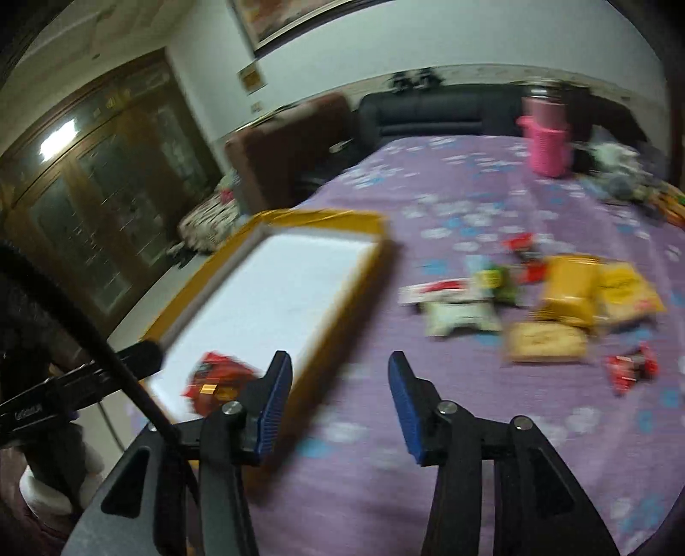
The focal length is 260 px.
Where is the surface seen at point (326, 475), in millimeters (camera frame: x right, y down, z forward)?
(-9, 130, 151)

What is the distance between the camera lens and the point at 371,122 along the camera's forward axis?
134.9 centimetres

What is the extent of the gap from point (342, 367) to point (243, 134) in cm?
127.2

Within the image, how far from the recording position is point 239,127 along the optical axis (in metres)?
2.265

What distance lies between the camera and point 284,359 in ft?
0.352

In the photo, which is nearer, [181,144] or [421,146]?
[421,146]

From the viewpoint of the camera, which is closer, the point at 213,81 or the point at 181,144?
the point at 213,81

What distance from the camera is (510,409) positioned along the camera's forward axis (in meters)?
0.143

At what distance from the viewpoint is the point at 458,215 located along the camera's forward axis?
308mm

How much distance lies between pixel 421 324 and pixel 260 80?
2501 mm

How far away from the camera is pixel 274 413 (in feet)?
0.258

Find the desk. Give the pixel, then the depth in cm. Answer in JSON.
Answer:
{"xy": [471, 201], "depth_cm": 30.3}

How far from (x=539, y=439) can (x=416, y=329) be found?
0.564 ft

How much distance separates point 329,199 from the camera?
16.43 inches

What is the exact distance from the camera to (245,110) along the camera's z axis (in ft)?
6.715

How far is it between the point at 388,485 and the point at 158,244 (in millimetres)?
3127

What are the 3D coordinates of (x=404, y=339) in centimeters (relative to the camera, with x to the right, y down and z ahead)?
(5.5, 4.3, 21.8)

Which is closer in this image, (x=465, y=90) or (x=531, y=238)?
(x=531, y=238)
